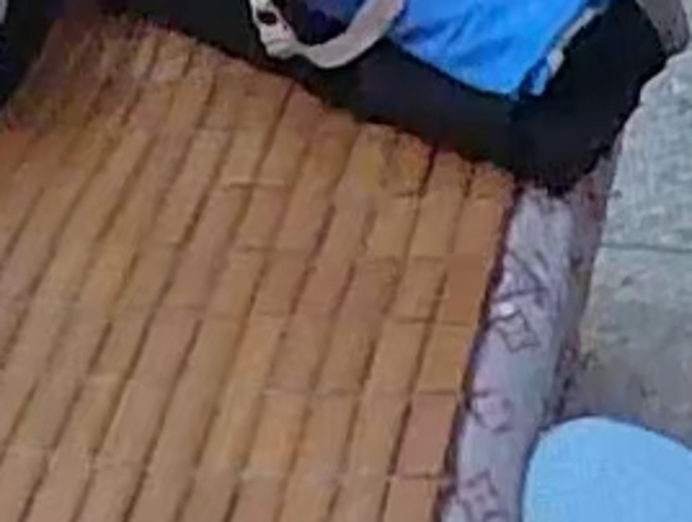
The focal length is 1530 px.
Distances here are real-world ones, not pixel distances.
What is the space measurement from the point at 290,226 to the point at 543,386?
0.15m

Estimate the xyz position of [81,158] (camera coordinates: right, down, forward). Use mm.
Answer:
(-140, -54, 816)

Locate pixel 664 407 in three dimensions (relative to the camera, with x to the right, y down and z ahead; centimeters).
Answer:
(24.5, 11.2, 117.7)

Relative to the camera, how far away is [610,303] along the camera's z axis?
1276 mm

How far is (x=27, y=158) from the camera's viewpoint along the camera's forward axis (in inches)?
32.06

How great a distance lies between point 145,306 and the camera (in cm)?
72.2

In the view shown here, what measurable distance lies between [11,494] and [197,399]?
86 mm

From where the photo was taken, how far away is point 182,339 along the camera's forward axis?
69.8 centimetres

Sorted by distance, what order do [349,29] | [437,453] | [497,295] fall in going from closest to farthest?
1. [437,453]
2. [497,295]
3. [349,29]

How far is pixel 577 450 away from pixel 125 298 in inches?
8.98

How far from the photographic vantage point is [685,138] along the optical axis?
1398 millimetres

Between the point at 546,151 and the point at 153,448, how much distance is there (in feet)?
1.01

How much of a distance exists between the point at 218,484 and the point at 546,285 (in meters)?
0.17

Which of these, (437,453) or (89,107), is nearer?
(437,453)

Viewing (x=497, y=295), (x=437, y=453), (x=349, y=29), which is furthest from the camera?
(x=349, y=29)

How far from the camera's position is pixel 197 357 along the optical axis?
0.69 meters

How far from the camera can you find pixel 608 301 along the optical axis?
1.28 meters

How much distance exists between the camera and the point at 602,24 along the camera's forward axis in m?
0.77

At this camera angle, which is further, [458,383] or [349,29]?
[349,29]

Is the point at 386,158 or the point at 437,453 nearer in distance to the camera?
the point at 437,453

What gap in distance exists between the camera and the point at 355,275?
0.71 metres

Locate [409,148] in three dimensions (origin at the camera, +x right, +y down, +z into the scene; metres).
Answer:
(0.032, -0.056, 0.764)

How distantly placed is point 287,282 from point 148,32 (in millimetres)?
192
